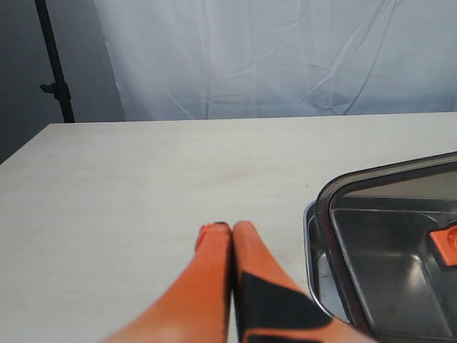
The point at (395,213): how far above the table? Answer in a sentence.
Its height is 5.0cm.
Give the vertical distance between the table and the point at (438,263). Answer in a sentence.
It's 1.8cm up.
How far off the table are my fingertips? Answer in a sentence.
The tips are 20.0cm up.
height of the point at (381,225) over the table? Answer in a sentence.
It's 3.6cm up.
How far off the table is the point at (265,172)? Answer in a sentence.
Its height is 0.0cm.
